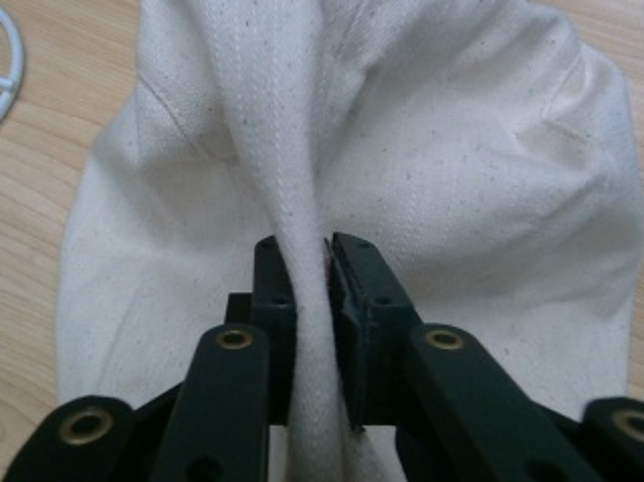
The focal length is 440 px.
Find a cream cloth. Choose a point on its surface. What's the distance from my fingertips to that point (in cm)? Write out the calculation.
Where the fingertips would meet: at (308, 267), depth ≈ 11.2 cm
Cream cloth: at (412, 126), depth ≈ 9.3 cm
Forward = object depth - fingertip depth = 9.3 - 11.2 = -1.9 cm
Right of the fingertips ≈ 2.1 cm
Down from the fingertips ≈ -3.1 cm
Straight-line distance = √(forward² + right² + down²) = √((-1.9)² + 2.1² + (-3.1)²) = 4.2 cm
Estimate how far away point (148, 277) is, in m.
0.15
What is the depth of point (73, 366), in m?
0.15
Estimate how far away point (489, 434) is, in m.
0.05
